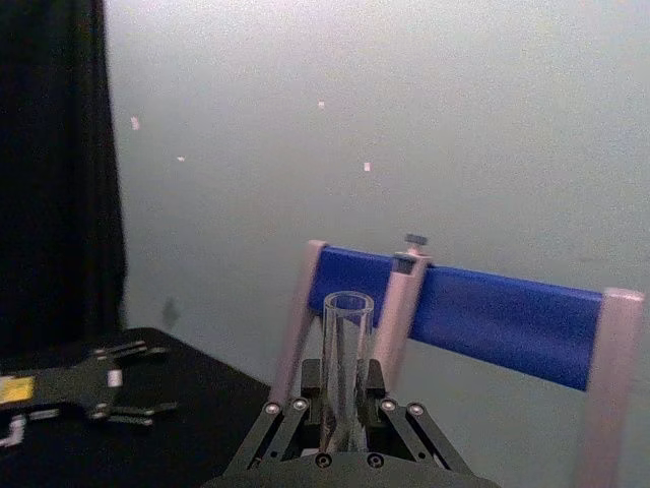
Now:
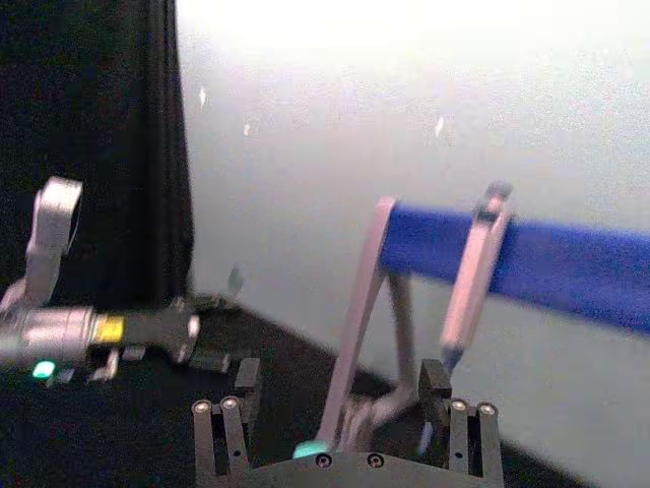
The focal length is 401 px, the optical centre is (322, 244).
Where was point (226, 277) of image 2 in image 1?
[161, 308]
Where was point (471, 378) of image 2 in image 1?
hidden
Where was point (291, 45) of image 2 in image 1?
[225, 79]
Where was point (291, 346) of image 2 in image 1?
[228, 383]
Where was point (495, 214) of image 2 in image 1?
[414, 258]
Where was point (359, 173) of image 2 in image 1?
[292, 209]
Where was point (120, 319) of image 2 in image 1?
[28, 380]
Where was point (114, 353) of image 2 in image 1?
[20, 416]
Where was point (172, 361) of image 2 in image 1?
[88, 420]
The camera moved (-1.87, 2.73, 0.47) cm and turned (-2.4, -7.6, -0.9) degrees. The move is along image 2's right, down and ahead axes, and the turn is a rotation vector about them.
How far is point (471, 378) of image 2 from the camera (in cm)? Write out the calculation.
Match in image 1: hidden, so can't triangulate
Estimated depth ~ 49.5 cm
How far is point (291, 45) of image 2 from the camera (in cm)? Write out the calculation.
Match in image 1: (225, 79)
Lens distortion: small
Without the rotation = (225, 79) rotated by (2.4, 7.6, 0.9) degrees = (281, 62)
Shift in y = 62 - 45 = 17 px
Pixels from centre = 62 - 244 = -182 px
Depth = (focal length * move down - pixels from centre * move ahead) / shift = (401 * 2.73 - (-182) * 0.47) / 17 = (1094.73 - (-85.54)) / 17 = 1180.27 / 17 = 69.4 cm
